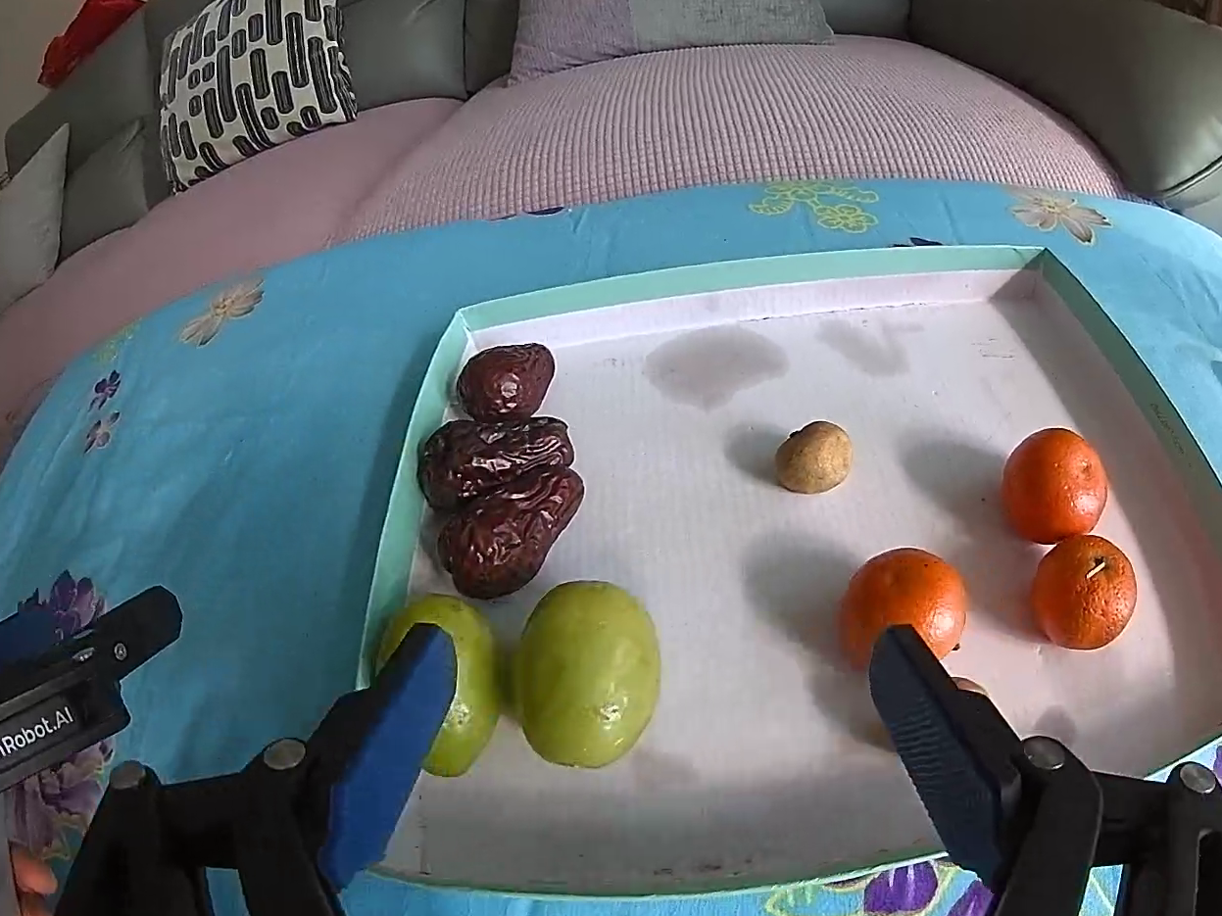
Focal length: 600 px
I want to know how far the pink cover near (849, 108) is from the camera. Tell me briefly.
Depth: 416 millimetres.
Check which of the date near (495, 546) and the tray is farther from the camera. Answer in a sentence.
It's the date.
Width of the date near (495, 546) please. Answer in a sentence.
I'd estimate 28 millimetres.
the small brown round fruit near (816, 457) how wide
Tell me briefly.
Just about 26 millimetres.
How much distance separates the camera from the small brown round fruit near (816, 457)? Answer in a sentence.
That's 190 millimetres.
